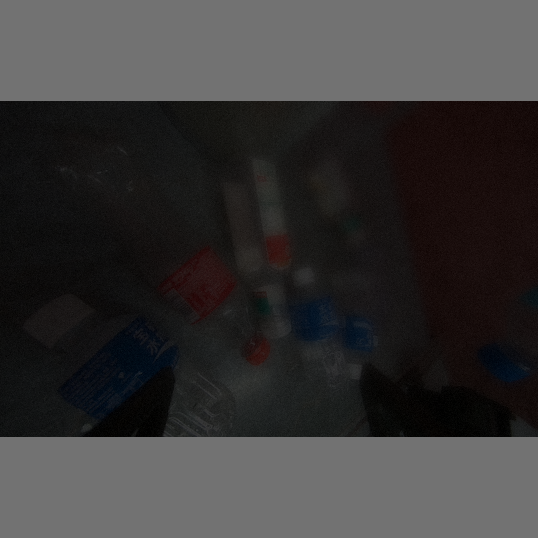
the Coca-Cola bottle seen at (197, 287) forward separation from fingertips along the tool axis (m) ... 0.08
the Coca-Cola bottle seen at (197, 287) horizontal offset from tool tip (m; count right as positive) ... -0.06
